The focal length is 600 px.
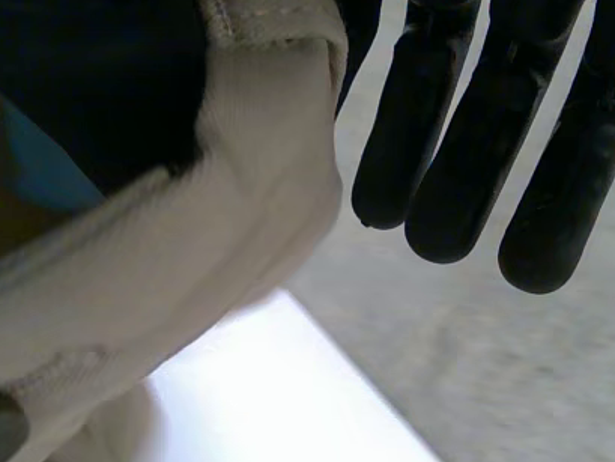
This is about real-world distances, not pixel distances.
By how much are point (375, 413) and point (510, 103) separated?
610 millimetres

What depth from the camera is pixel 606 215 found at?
0.602 meters

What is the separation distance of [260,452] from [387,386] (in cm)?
26.7

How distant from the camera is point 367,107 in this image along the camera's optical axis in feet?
2.609

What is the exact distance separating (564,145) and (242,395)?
0.486 metres

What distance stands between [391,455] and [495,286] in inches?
8.77

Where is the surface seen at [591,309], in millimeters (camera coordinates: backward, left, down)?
(-600, -300, 82)

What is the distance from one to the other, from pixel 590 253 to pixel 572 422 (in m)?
0.181

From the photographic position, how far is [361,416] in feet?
2.156

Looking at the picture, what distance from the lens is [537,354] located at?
2.057 ft

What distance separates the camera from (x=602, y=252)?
1.971 ft

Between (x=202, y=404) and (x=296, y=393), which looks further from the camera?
(x=296, y=393)

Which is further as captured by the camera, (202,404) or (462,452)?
(462,452)

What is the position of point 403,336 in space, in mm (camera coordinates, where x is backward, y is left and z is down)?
(-726, -120, 131)

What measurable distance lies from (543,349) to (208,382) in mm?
358

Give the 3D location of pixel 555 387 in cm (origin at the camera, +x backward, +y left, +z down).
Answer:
(-61.1, -26.8, 16.9)

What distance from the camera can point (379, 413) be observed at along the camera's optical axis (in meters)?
0.688

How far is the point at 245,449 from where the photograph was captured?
499 millimetres

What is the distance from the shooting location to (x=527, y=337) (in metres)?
0.636

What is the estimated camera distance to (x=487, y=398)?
2.143ft
